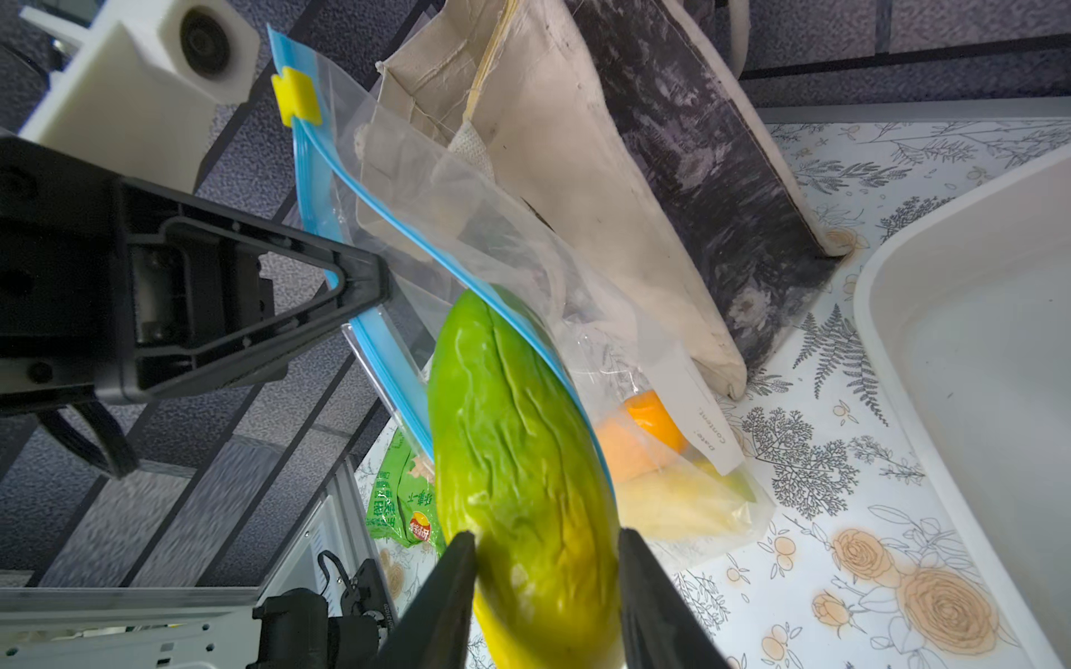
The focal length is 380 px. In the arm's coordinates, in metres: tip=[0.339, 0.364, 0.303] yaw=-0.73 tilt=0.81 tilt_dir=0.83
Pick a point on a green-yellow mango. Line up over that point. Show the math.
Green-yellow mango: pixel (510, 417)
Going straight down, the gripper lands at: (543, 551)
Error right in the image ≈ -0.010 m
Error up in the image ≈ 0.030 m
Image right, in the arm's axes = (cos(yaw), sin(yaw)) = (cos(-0.73), sin(-0.73)) = (0.745, -0.667)
Image up, in the arm's axes = (-sin(yaw), cos(yaw)) = (0.667, 0.745)
Move = error right * image right + error up * image up = -0.010 * (0.745, -0.667) + 0.030 * (0.667, 0.745) = (0.013, 0.029) m
New position = tip + move = (0.339, 0.364) + (0.013, 0.029) = (0.352, 0.393) m
Distance to move = sqrt(0.013^2 + 0.029^2) = 0.032 m
Lined up already (within 0.02 m)? 0.032 >= 0.02, so no
